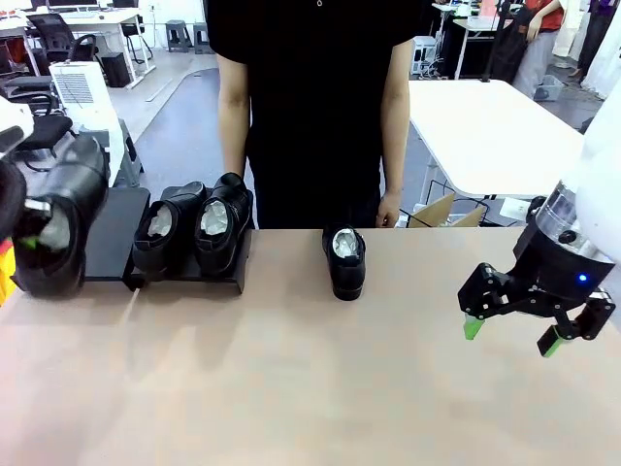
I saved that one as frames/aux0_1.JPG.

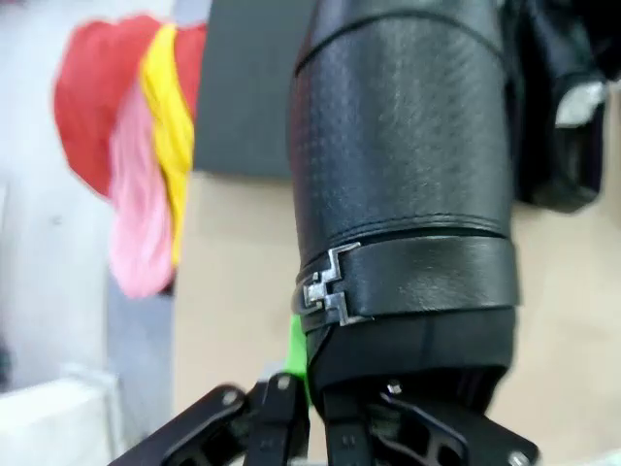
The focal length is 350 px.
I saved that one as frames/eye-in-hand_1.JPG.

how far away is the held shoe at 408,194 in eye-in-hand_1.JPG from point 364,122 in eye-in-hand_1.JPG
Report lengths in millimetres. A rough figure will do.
26
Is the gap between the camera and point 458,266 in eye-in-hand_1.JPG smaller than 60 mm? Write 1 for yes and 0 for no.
0
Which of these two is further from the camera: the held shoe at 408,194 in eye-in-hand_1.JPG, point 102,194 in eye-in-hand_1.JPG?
point 102,194 in eye-in-hand_1.JPG
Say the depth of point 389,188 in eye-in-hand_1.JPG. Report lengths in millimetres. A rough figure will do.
98
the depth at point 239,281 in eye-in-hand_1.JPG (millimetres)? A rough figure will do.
431
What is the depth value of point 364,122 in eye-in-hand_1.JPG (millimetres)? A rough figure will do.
101
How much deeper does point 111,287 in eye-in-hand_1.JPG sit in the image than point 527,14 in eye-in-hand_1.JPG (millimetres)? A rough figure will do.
1162
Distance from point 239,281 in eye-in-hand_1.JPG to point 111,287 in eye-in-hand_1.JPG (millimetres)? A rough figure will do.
1327
